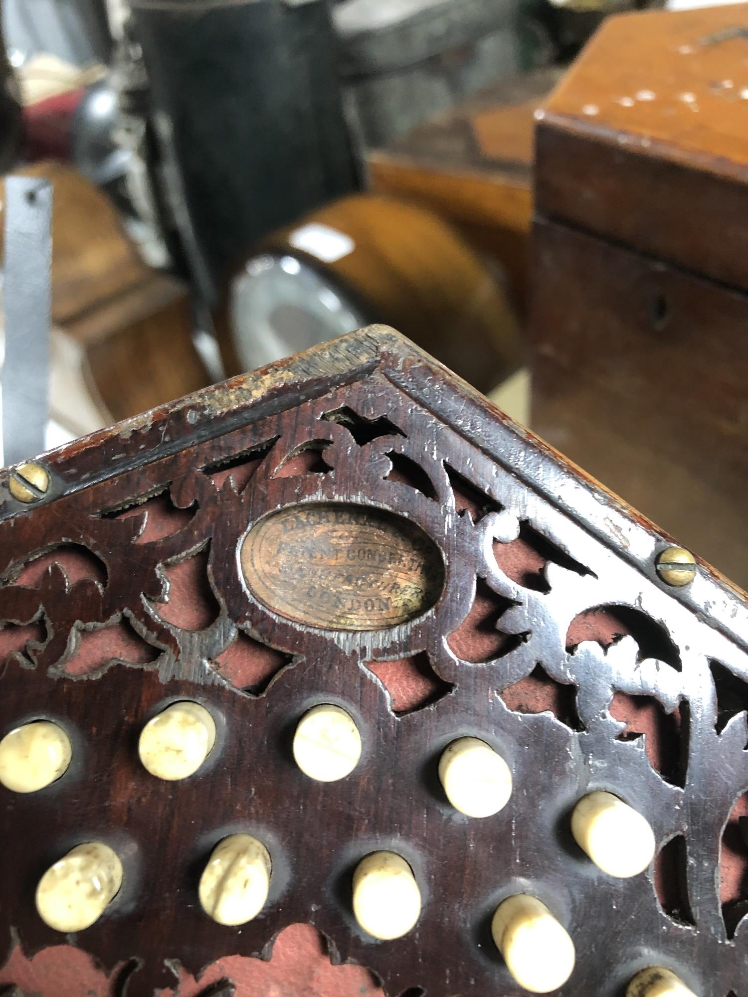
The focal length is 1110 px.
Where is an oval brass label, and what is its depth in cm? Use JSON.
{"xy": [341, 566], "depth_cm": 15.1}
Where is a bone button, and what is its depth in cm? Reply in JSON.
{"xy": [79, 887], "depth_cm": 13.8}
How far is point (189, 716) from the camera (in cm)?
14.3
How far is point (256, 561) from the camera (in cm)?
15.0
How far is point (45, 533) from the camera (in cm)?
15.1
